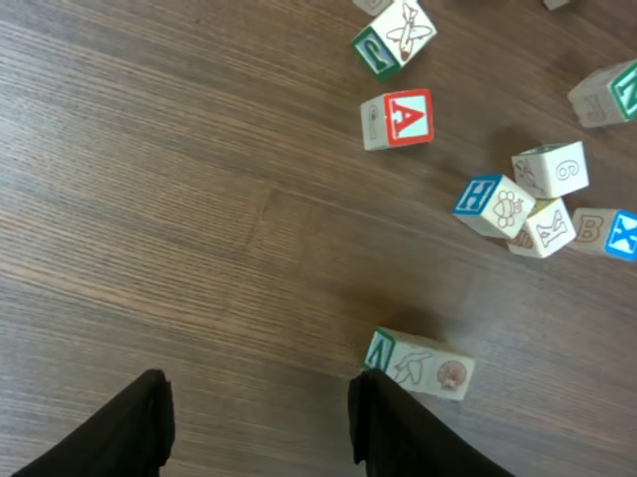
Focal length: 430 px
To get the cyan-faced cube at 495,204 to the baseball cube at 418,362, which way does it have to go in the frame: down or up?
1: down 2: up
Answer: 1
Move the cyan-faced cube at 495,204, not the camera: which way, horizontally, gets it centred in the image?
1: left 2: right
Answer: 1
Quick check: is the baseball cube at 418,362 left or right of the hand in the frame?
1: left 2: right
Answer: 2
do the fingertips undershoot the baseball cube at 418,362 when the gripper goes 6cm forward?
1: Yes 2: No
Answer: 1
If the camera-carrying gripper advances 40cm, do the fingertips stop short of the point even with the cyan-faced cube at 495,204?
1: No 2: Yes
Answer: 1
